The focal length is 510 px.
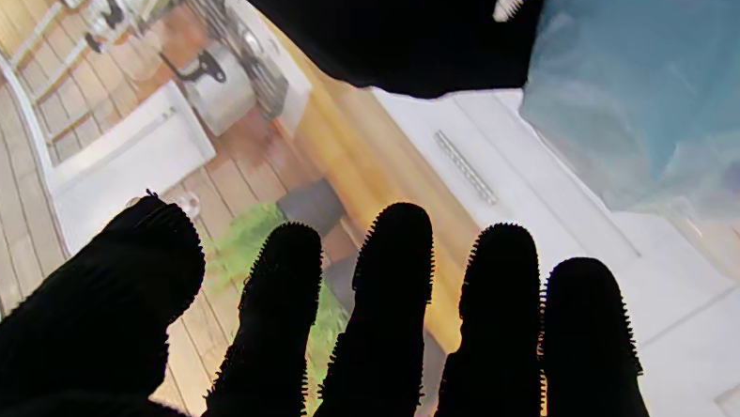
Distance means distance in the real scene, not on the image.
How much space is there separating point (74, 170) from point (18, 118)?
12.7 cm

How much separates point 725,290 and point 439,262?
0.192 metres

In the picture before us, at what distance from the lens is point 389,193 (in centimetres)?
44.5

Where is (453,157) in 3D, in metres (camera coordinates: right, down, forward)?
(0.068, -0.042, 0.434)

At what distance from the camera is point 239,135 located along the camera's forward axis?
0.499 metres

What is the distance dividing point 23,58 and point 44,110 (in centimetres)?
7.5

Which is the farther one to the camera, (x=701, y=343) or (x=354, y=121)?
(x=354, y=121)

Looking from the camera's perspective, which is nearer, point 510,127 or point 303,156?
point 510,127

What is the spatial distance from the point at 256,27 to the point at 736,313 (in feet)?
1.536

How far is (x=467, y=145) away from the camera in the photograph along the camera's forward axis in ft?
1.416

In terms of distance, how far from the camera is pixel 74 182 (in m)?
0.526

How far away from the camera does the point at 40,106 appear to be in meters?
0.577

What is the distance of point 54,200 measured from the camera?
1.717ft

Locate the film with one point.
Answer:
[725, 74]

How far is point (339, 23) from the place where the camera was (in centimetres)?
14.7

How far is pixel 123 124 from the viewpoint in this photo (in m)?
0.540

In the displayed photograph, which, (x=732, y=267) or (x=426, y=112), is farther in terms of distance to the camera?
(x=426, y=112)

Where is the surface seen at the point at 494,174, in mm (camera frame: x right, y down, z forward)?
(98, -27, 420)
